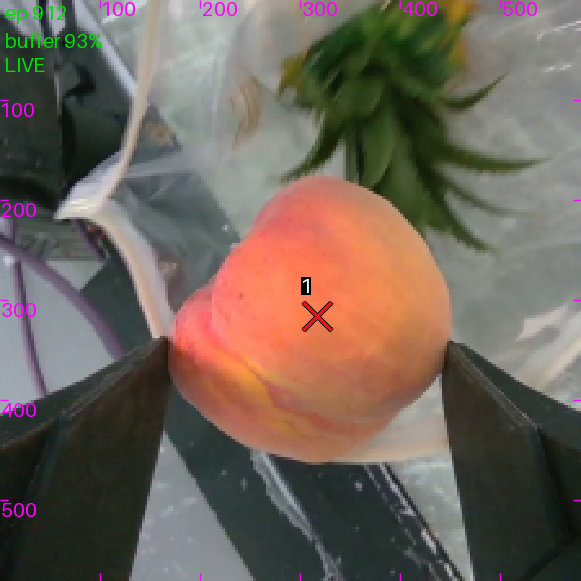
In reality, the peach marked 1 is six centimetres wide.
